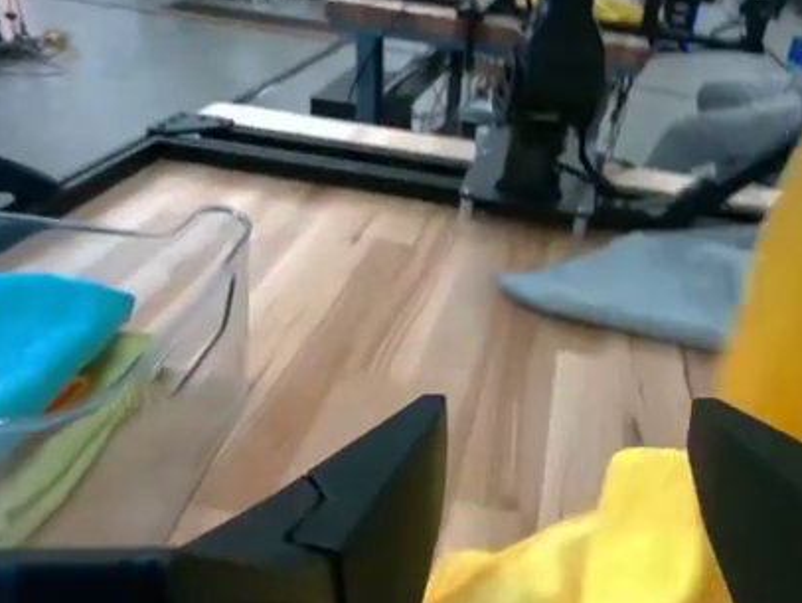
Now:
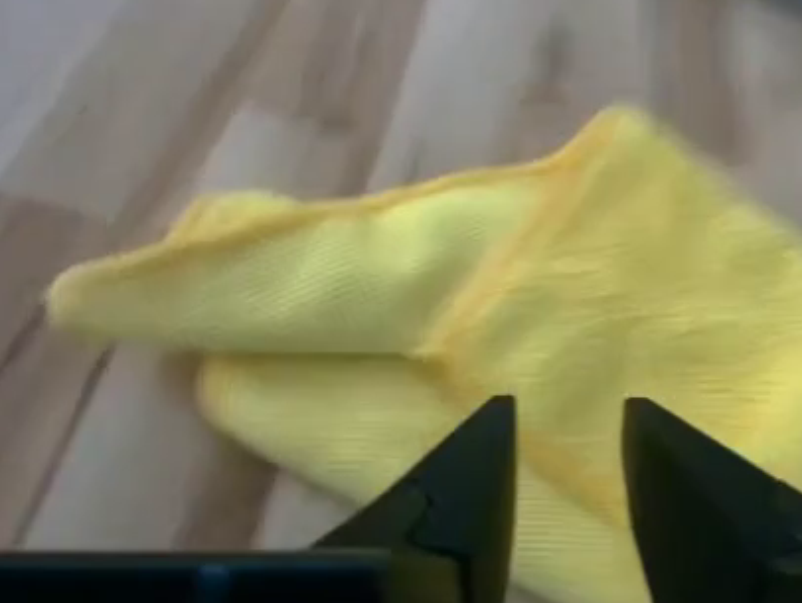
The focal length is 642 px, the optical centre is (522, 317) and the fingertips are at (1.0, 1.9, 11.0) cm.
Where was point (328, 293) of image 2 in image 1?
out of view
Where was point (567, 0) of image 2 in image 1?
[634, 399]
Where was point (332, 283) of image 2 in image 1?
[517, 602]
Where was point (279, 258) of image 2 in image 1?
[487, 594]
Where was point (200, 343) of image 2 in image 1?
out of view
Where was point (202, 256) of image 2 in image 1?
[450, 601]
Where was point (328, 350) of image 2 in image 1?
out of view
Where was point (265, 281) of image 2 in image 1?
out of view
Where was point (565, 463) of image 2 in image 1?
out of view
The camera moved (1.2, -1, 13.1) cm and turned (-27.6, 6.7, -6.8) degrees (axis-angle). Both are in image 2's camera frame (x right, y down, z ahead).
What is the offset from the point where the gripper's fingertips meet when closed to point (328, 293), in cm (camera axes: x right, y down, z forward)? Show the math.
Same point in image 1: out of view, so can't triangulate
Depth by eye ≈ 15.4 cm
Right of the camera = (x - centre x) · depth / focal length = (328 - 522) · 15.4 / 642 = -4.7 cm
Down from the camera = (y - centre y) · depth / focal length = (293 - 317) · 15.4 / 642 = -0.6 cm
Offset = (right, down, depth) - fingertips = (-4.7, -0.6, 15.4) - (1.0, 1.9, 11.0) = (-5.7, -2.5, 4.4) cm
Would the fingertips close on that exact spot? no
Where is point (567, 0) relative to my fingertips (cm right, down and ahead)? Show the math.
Same point in image 1: (634, 399)
Lens distortion: small
Without the rotation = (634, 399) rotated by (27.6, -6.7, 6.8) degrees = (569, 90)
Shift in y = 90 - 0 = 90 px
Pixels from centre = 90 - 317 = -227 px
Depth = (focal length · move down - pixels from centre · move ahead) / shift = (642 · (-1) - (-227) · 13.1) / 90 = (-642 - (-2973.7)) / 90 = 2331.7 / 90 = 25.9 cm
Right of the camera = (x - centre x) · depth / focal length = (567 - 522) · 25.9 / 642 = 1.8 cm
Down from the camera = (y - centre y) · depth / focal length = (0 - 317) · 25.9 / 642 = -12.8 cm
Offset = (right, down, depth) - fingertips = (1.8, -12.8, 25.9) - (1.0, 1.9, 11.0) = (0.8, -14.7, 14.9) cm
Would the fingertips close on that exact spot? no
